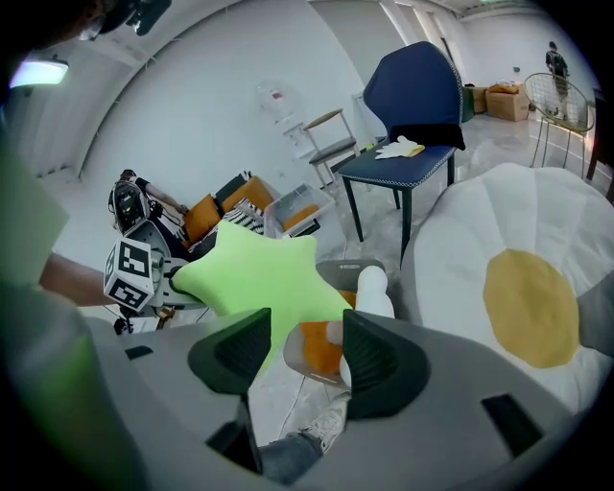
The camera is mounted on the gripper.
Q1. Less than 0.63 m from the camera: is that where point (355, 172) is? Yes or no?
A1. yes

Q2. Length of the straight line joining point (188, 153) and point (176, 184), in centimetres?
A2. 43.7 cm

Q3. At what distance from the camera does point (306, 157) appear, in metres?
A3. 1.399 m

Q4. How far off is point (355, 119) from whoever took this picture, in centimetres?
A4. 148.0 cm

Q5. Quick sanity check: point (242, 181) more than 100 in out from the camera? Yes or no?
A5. no

